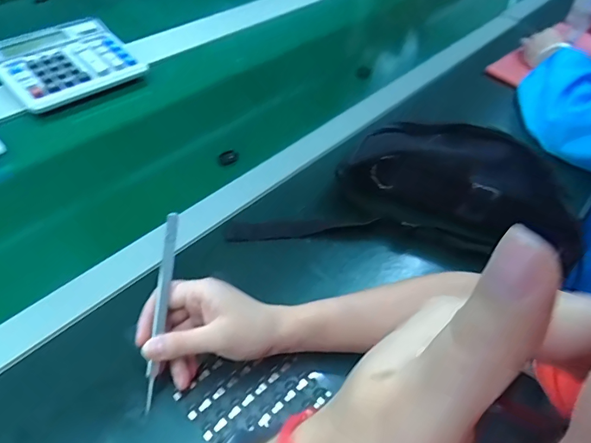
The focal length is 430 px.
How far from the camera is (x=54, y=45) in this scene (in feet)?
2.144

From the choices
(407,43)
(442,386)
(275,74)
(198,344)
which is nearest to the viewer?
(442,386)

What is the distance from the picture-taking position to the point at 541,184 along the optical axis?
0.513m

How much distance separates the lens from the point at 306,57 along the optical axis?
5.021 feet

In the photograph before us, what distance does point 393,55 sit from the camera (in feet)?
4.933

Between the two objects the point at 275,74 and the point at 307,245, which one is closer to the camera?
the point at 307,245

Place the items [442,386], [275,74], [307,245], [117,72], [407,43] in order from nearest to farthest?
[442,386]
[307,245]
[117,72]
[407,43]
[275,74]

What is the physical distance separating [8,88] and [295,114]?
49.95 inches

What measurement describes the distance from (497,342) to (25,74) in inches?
27.99

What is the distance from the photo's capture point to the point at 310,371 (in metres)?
0.381

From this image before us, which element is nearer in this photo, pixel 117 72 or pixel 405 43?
pixel 117 72

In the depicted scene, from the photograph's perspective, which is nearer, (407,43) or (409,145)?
(409,145)

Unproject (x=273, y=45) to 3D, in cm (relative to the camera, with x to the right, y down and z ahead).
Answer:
(-8.0, -62.0, 151.0)

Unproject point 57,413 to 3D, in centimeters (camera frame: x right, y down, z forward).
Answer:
(-19.7, 16.0, 34.3)

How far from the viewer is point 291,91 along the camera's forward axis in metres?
1.691

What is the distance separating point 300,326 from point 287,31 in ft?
4.289

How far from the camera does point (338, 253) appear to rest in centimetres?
47.4

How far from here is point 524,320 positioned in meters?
0.101

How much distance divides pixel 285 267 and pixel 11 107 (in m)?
0.453

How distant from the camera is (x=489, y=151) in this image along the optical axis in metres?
0.506

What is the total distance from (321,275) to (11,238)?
2.705 feet

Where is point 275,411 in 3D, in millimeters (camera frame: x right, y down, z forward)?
(-17, 159, 357)

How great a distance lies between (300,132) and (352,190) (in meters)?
1.368
